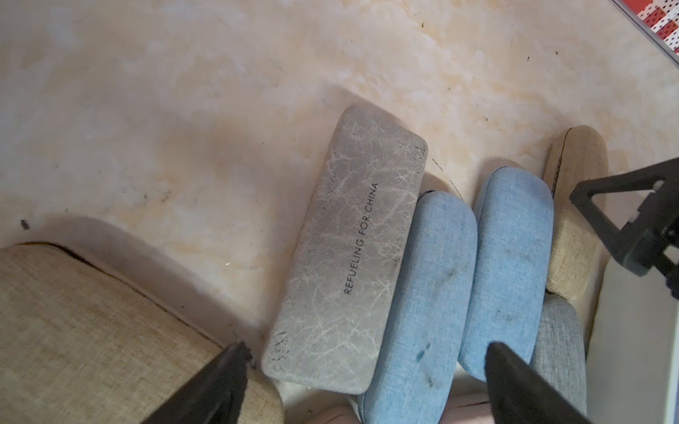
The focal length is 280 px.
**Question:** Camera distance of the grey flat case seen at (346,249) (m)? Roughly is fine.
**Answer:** About 0.17 m.

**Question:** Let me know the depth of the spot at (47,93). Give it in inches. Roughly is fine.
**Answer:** About 7 in.

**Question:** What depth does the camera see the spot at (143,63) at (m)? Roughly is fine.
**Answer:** About 0.18 m.

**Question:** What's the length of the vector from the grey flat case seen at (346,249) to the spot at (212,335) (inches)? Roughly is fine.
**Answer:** About 4 in.

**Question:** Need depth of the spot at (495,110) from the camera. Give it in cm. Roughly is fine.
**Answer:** About 25 cm.

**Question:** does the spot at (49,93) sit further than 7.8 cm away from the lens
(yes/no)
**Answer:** Yes.

